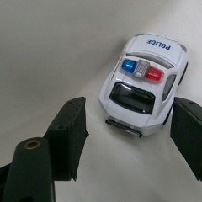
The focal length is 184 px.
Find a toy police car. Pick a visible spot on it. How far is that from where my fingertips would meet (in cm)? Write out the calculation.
Where the fingertips would meet: at (127, 111), depth: about 11.2 cm
Toy police car: at (145, 86), depth: about 10.2 cm
Ahead = object depth - fingertip depth = 10.2 - 11.2 = -1.0 cm
Right of the fingertips: about 0.9 cm
Down from the fingertips: about -1.5 cm
Total distance = sqrt(ahead^2 + right^2 + down^2) = sqrt((-1.0)^2 + 0.9^2 + (-1.5)^2) = 2.0 cm
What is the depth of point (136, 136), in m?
0.12
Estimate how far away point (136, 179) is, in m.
0.12
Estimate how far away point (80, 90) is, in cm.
12.7
